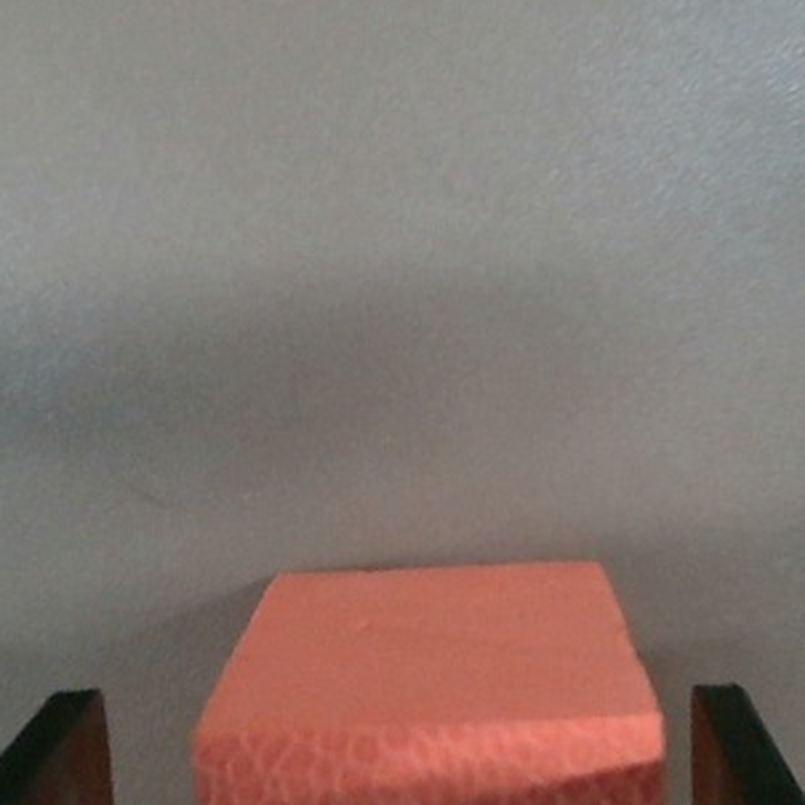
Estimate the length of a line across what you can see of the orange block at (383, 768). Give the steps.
Physical span ≈ 5.7 cm
Opposite edges: (196, 773), (662, 762)
Span in the image = sqrt((662 - 196)^2 + (773 - 762)^2) = 466 px
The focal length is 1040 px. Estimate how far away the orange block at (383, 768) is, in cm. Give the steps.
Distance from the camera = focal length * physical span / span in the image = 1040 * 5.7 / 466 = 12.7 cm
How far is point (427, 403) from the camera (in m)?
0.184
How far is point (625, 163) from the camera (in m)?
0.180
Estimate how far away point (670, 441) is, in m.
0.184
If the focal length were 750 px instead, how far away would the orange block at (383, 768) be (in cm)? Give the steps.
Distance from the camera = focal length * physical span / span in the image = 750 * 5.7 / 466 = 9.2 cm
